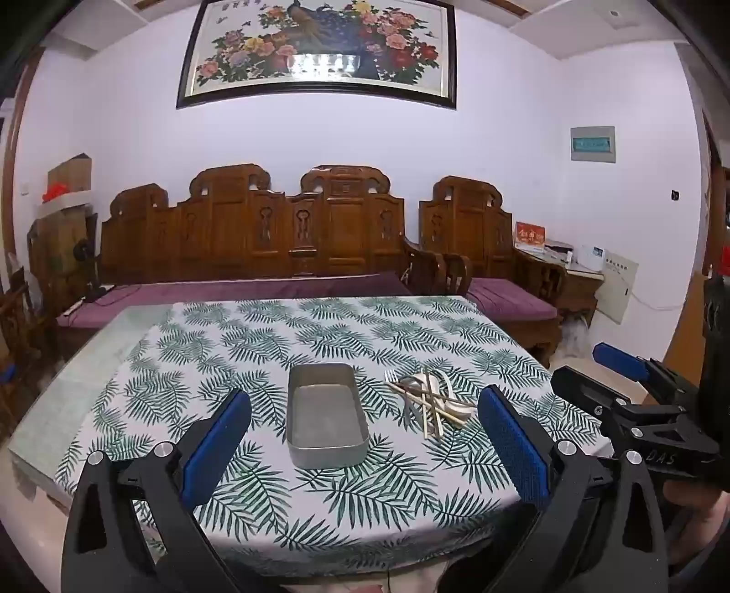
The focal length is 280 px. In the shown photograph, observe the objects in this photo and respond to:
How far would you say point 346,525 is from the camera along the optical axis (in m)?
0.287

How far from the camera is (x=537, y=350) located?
138.9 cm

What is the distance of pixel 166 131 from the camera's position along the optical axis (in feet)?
3.891

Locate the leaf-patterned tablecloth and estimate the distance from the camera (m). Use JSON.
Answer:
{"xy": [319, 332], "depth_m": 0.765}

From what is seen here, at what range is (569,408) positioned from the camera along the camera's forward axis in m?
0.477

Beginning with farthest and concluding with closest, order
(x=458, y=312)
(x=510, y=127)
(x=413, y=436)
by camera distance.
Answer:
(x=510, y=127) > (x=458, y=312) > (x=413, y=436)

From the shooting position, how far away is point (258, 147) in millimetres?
1374

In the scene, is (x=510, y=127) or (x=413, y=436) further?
(x=510, y=127)

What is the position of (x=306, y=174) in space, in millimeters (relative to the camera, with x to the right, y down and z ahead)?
(-335, -789, 1471)

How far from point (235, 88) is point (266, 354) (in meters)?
1.654

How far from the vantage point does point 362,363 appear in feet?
2.095

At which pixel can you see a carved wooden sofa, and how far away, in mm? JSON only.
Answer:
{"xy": [255, 247], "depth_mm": 1509}

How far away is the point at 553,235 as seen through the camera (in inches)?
72.96

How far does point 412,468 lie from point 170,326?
0.787m

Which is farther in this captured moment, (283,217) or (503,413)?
(283,217)

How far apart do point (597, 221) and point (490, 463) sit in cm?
202.1

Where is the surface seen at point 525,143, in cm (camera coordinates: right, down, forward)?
(119.6, -123.9, 156.3)

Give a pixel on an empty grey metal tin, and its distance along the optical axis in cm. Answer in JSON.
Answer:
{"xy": [326, 413], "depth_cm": 48.4}

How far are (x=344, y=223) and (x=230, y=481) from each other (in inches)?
57.51

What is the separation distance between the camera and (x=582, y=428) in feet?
1.372
